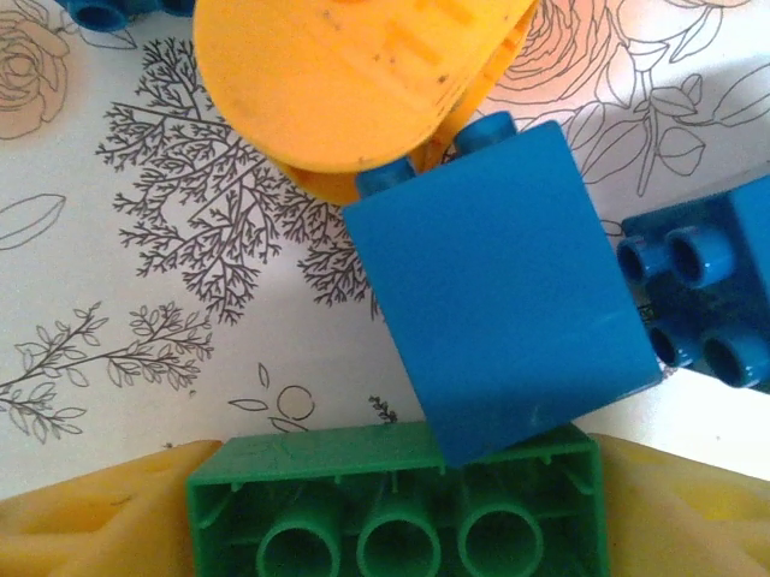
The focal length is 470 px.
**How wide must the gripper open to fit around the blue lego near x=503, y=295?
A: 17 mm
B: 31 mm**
B

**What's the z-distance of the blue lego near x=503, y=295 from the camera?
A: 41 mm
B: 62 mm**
B

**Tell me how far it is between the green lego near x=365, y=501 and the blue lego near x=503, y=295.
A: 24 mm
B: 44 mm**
B

